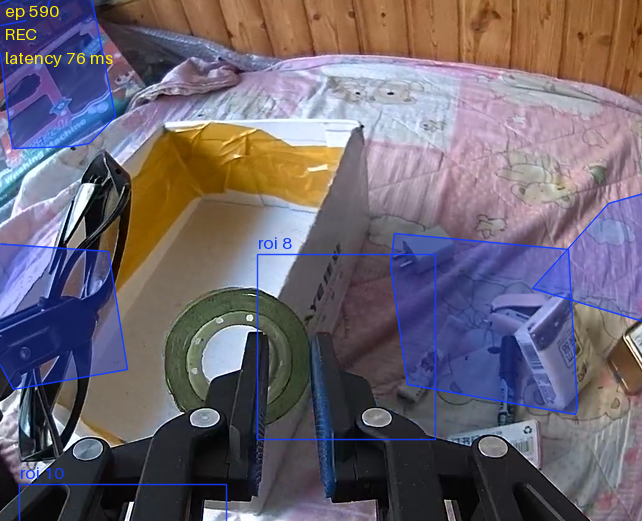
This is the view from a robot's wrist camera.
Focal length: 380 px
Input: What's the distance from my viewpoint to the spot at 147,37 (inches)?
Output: 27.2 inches
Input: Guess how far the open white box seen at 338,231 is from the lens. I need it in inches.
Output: 11.3 inches
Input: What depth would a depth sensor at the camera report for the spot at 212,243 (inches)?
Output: 16.4 inches
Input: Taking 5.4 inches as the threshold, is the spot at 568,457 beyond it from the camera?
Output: yes
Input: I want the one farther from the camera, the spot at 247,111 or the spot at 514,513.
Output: the spot at 247,111
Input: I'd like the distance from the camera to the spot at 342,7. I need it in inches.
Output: 22.3 inches
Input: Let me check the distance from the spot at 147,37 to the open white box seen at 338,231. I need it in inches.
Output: 29.3 inches
